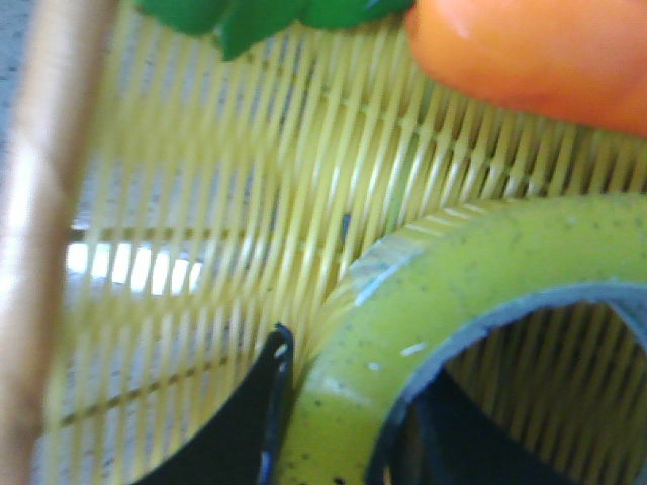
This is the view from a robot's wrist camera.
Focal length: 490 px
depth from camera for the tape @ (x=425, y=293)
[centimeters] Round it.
7 cm.
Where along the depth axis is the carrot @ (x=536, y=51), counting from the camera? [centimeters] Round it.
11 cm.
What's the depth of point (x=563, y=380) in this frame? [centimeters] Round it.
15 cm.
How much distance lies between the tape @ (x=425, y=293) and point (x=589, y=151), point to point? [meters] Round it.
0.10 m.
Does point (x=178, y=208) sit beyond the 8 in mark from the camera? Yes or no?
No.
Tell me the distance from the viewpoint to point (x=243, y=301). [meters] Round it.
0.14 m.
